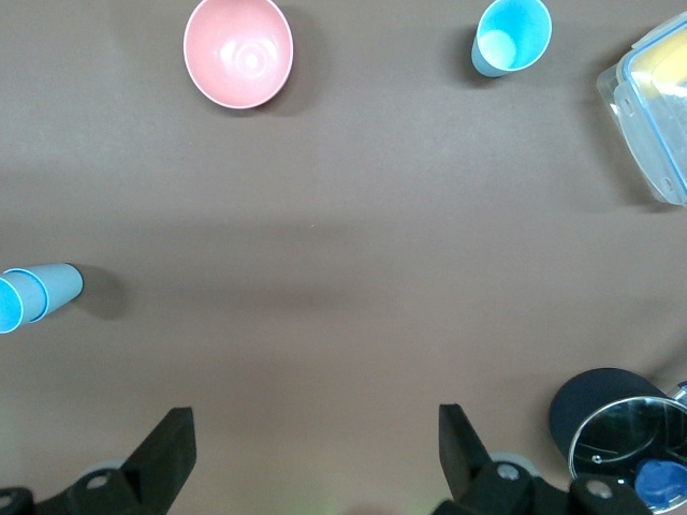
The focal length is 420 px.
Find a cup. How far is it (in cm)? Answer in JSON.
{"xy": [32, 290], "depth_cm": 52.5}
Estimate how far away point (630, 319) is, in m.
0.570
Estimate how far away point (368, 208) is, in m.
0.569
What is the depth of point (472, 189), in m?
0.551
